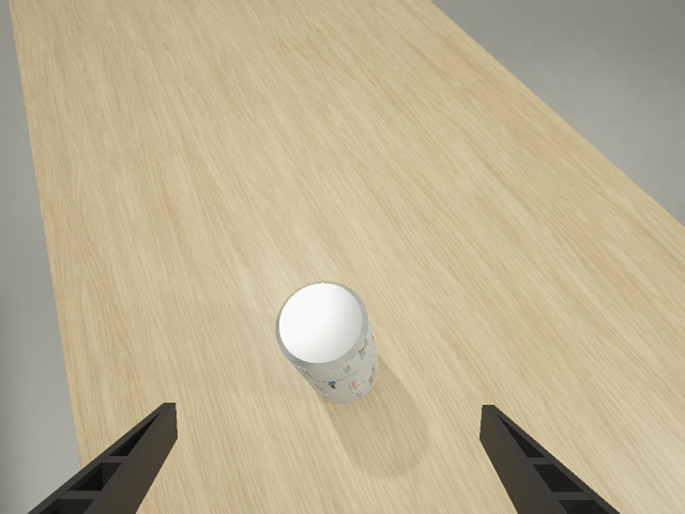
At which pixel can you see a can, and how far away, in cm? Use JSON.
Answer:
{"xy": [329, 341], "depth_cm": 29.9}

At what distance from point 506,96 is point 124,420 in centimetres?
55.3

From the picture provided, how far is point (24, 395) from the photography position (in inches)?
48.51

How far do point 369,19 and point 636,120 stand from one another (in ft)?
3.81

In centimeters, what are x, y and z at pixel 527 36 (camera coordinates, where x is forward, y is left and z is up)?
(165.3, -68.8, 82.0)

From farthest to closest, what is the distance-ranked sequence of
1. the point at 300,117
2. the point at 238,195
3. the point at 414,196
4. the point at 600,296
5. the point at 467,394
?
1. the point at 300,117
2. the point at 238,195
3. the point at 414,196
4. the point at 600,296
5. the point at 467,394

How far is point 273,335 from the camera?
1.433 feet

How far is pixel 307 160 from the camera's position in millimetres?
541

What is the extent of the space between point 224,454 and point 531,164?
43.1 centimetres

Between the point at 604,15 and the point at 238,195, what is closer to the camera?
the point at 238,195

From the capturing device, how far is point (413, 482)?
0.36 metres

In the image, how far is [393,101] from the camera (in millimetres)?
569

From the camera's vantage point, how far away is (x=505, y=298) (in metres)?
0.42

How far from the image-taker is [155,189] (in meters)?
0.55

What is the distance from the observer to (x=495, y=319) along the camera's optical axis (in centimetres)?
41.5

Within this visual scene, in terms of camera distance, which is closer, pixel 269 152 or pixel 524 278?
pixel 524 278

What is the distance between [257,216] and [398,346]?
0.722 ft

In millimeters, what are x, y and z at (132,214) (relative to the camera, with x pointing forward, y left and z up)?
(537, 255, 51)
